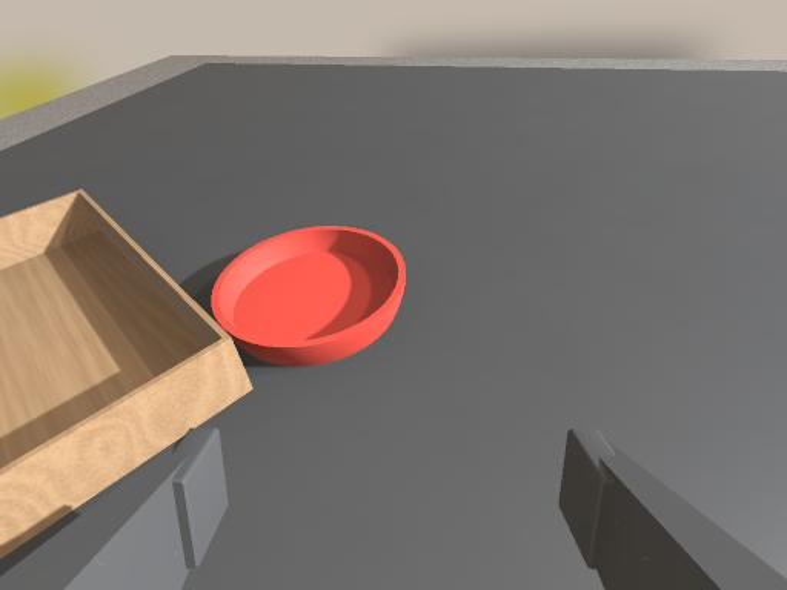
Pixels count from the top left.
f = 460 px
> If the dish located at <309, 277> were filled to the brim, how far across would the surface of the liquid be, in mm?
100 millimeters
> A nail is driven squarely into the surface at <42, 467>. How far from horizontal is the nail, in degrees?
0°
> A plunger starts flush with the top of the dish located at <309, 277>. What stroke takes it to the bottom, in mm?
15 millimeters
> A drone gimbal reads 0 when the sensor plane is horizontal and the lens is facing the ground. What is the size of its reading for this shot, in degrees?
50°
